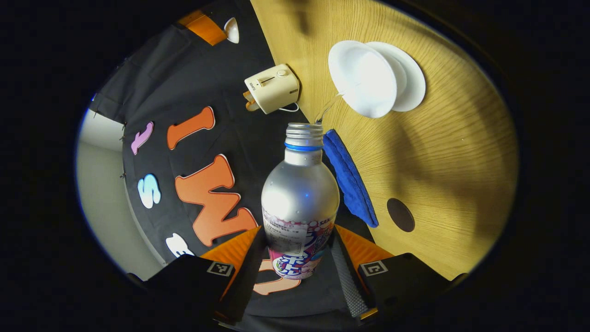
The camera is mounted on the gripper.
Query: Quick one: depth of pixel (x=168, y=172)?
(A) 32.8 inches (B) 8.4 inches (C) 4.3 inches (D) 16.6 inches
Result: (D) 16.6 inches
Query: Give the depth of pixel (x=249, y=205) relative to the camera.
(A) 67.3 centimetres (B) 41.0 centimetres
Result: (B) 41.0 centimetres
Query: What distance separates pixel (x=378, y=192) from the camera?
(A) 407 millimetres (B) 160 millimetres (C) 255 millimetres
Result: (C) 255 millimetres
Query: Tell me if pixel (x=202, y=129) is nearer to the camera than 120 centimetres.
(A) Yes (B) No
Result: (A) Yes
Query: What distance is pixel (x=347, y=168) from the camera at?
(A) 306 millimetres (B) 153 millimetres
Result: (A) 306 millimetres
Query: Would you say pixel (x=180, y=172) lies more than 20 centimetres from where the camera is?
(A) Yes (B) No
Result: (A) Yes
